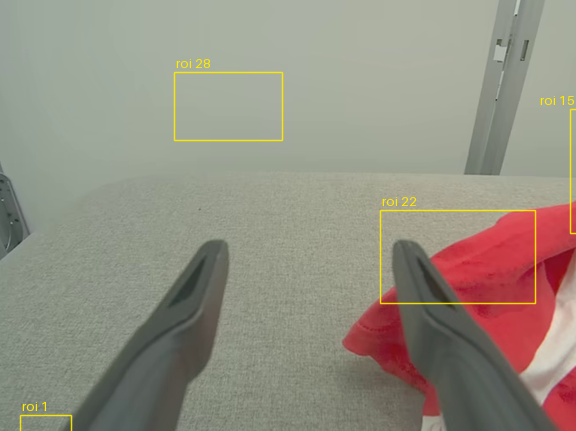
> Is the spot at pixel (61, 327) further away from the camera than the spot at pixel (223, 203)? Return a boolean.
False
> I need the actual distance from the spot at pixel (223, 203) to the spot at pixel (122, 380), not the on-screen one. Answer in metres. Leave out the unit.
0.38
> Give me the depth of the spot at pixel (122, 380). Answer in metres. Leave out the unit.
0.07
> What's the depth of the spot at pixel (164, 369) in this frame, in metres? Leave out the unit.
0.07
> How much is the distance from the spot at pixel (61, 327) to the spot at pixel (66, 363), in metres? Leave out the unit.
0.04
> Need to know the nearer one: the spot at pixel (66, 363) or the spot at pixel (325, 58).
spot at pixel (66, 363)
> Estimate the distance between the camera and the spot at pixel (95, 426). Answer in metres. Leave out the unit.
0.06
